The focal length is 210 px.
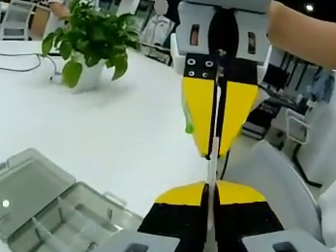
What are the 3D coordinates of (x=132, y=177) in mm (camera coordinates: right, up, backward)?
(-73, -104, -395)

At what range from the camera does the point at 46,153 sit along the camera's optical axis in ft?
1.149

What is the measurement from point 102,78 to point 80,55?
0.883ft

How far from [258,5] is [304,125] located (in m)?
2.194

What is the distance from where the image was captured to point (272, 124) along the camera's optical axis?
2607 mm

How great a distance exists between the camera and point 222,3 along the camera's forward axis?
5.68 inches

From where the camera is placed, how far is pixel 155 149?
0.520m

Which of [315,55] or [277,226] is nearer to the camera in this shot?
[277,226]

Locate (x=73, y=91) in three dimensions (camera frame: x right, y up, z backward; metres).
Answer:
(-0.324, 0.101, -0.631)

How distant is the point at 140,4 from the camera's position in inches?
179.17

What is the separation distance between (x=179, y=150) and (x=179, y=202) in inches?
18.18

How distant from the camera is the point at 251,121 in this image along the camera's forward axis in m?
2.757

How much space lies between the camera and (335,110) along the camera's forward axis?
1773 millimetres

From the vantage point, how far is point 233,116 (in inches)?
4.42

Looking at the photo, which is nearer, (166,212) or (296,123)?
(166,212)

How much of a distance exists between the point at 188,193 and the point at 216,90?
0.205ft

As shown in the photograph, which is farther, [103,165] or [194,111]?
[103,165]

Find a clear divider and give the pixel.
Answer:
(209, 166)
